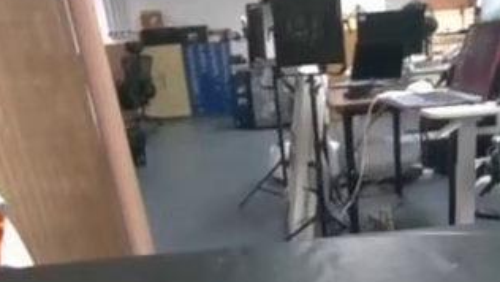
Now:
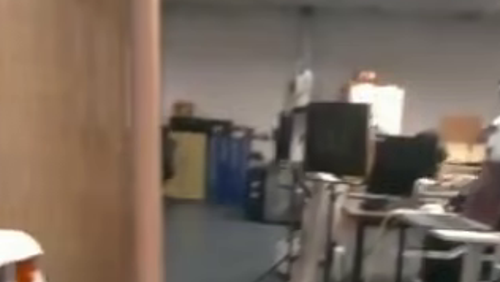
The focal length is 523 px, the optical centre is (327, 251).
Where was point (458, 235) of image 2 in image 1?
[448, 111]
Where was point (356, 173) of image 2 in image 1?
[336, 60]
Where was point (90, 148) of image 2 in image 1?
[42, 77]
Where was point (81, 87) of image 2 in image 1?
[14, 10]
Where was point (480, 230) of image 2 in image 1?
[472, 102]
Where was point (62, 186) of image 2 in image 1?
[22, 124]
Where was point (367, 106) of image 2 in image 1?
out of view
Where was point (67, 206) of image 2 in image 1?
[33, 145]
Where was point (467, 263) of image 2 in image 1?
[461, 141]
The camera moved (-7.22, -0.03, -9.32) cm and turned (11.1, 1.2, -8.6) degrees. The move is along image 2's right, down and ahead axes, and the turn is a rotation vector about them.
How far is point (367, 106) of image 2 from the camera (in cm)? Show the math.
Same point in image 1: out of view, so can't triangulate
Depth by eye ≈ 269.8 cm
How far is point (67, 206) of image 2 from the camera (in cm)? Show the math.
Same point in image 1: (33, 145)
Lens distortion: small
Without the rotation = (33, 145) rotated by (-11.1, -1.2, 8.6) degrees = (38, 204)
Shift in x = 38 - 67 = -29 px
Pixels from centre = 38 - 327 = -289 px
Depth = (focal length * move right - pixels from centre * move ahead) / shift = (523 * (-7.22) - (-289) * (-9.32)) / (-29) = (-3776.06 - 2693.48) / (-29) = -6469.54 / (-29) = 223.1 cm
